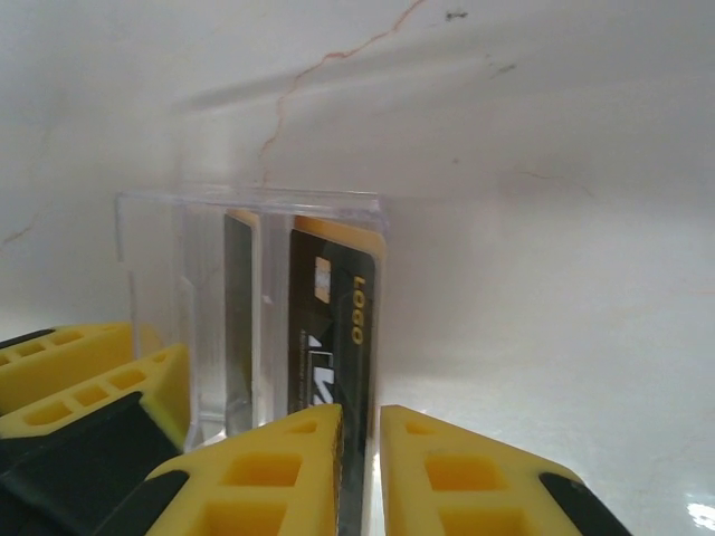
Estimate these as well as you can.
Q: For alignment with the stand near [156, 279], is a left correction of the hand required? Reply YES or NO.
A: YES
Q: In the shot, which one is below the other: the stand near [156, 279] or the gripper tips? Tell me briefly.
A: The gripper tips appear below the stand near [156, 279] in the shot.
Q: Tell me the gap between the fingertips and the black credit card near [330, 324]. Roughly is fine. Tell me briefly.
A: Roughly 3 cm.
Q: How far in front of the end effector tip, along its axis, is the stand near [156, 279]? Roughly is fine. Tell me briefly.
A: Approx. 11 cm.
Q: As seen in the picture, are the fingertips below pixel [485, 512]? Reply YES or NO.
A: NO.
